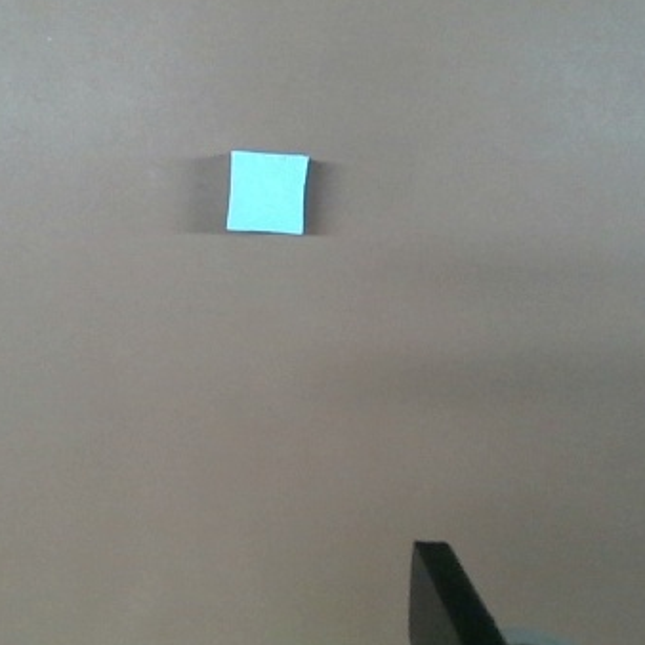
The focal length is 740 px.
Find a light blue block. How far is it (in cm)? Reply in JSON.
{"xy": [266, 180], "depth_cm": 56.1}
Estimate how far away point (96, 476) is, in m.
0.67
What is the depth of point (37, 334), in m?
0.65
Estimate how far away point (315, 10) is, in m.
0.60
